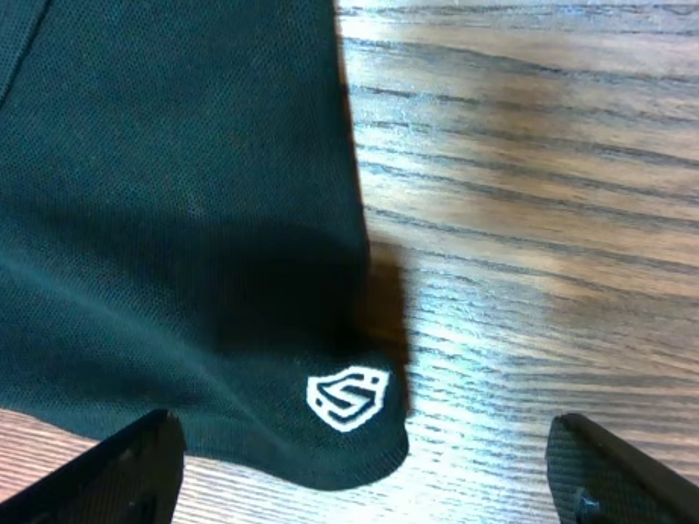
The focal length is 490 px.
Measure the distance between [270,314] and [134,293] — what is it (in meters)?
0.037

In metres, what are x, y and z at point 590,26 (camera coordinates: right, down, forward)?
(0.046, -0.045, 0.092)

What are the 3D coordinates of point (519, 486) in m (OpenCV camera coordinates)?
(0.047, 0.063, 0.135)

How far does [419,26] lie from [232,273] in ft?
0.237

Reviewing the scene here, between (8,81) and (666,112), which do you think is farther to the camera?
(8,81)

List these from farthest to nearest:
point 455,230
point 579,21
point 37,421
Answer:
point 37,421 → point 455,230 → point 579,21

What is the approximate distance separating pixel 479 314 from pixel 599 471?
0.162ft

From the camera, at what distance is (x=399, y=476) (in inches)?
5.62

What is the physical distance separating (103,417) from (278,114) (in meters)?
0.110

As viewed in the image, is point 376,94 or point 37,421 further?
point 37,421

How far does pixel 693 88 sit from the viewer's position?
9.2cm

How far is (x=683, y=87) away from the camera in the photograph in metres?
0.092

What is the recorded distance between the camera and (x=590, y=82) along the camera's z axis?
95 millimetres

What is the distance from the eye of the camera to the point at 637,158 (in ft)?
0.323

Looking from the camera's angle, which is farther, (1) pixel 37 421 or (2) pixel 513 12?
(1) pixel 37 421

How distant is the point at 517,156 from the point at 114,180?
0.319 ft

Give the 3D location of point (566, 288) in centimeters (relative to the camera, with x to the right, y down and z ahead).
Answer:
(5.0, 0.6, 11.2)

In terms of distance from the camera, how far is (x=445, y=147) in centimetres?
10.6

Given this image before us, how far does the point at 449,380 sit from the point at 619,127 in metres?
0.071

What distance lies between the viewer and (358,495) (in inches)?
5.86

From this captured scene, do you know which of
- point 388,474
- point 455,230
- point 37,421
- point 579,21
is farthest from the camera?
point 37,421

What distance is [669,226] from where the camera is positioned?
0.102 metres

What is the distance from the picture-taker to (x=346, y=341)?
0.415 ft
